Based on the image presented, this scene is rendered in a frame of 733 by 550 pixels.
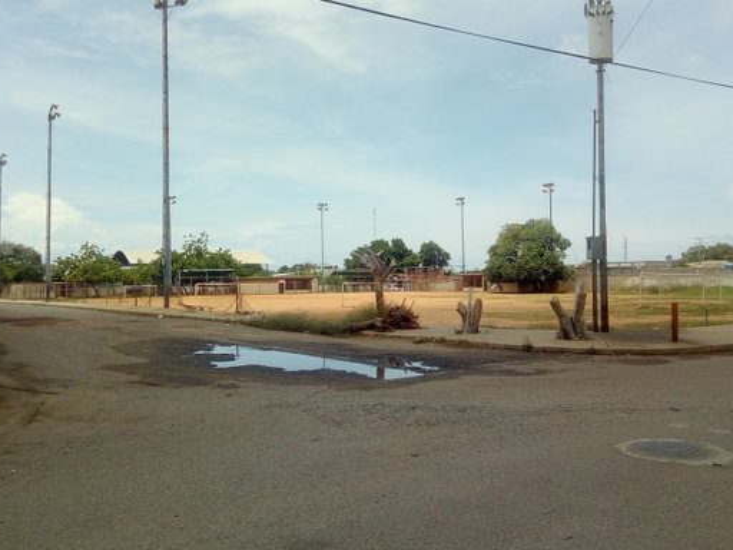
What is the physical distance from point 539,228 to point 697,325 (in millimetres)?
55994

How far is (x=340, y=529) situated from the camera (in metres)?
4.87

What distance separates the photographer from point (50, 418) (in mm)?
9219

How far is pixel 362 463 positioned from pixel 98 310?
1419 inches

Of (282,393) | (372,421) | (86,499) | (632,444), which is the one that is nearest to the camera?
(86,499)

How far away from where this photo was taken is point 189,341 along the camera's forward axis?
19614 millimetres

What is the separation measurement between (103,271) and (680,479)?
238 feet

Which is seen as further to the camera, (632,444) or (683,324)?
(683,324)

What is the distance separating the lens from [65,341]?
19360 millimetres

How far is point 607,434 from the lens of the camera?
7561 mm

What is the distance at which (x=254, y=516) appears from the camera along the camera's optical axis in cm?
516

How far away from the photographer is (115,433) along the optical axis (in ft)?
26.9

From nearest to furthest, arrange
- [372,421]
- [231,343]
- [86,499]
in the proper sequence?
[86,499]
[372,421]
[231,343]

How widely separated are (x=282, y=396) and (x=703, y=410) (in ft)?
19.0

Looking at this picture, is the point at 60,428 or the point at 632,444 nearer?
the point at 632,444

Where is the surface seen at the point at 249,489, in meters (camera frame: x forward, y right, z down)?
(5.82, -0.96, 1.76)

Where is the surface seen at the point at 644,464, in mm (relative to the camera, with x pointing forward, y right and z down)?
(6312, 2510, 1710)

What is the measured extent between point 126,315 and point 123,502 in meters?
29.0

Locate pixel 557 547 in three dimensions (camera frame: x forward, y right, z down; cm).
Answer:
(445, 121, 173)

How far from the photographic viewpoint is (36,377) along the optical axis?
42.6 feet

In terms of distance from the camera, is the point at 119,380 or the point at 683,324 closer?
the point at 119,380

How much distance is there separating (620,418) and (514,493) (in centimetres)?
344

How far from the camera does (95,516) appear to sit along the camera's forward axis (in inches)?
207
